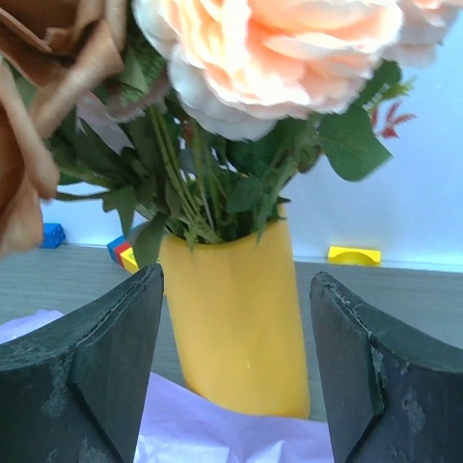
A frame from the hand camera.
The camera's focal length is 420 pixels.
What is the depth gap between the gripper fingertips and the bouquet at pixel (238, 87), along the approach direction only? No need to be exact. ~13 millimeters
How much lateral travel brings the tool tip in line with the bouquet at pixel (238, 87)? No need to be exact. right by 2 millimeters
How far must I push the gripper forward so the fingertips line up with the flower at pixel (272, 60)? No need to be exact. ~24 millimeters
Give me the side offset to the flower at pixel (272, 60), measured from the fingertips. No need to be exact. right by 11 millimeters
